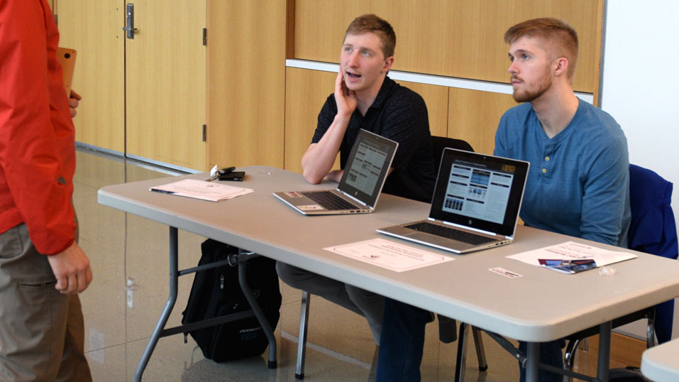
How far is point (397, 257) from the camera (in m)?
2.059
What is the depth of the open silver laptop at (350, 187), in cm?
257.4
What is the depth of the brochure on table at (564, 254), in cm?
208.0
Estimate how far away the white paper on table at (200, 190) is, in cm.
273.6
